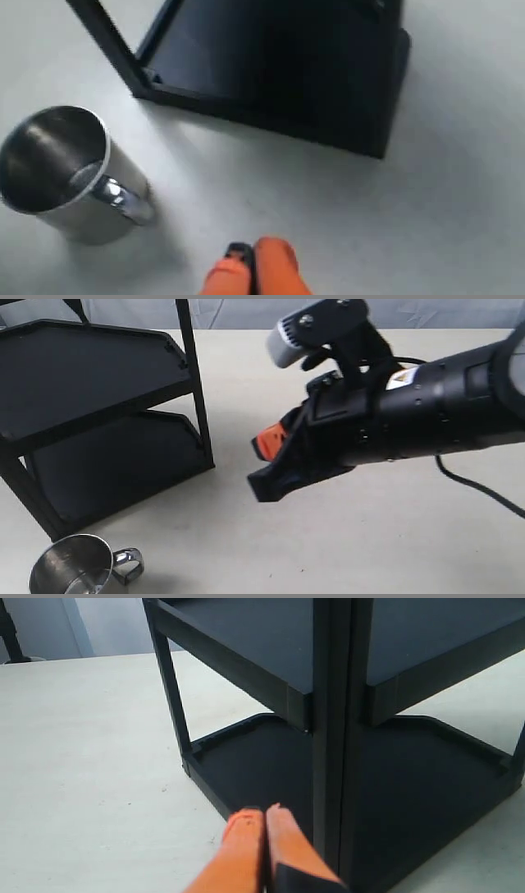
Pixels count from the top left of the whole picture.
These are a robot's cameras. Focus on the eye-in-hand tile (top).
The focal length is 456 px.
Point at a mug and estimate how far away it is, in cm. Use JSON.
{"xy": [59, 173], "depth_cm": 37.9}
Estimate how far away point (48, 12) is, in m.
0.51
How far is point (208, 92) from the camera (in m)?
0.39
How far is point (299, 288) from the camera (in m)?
0.09
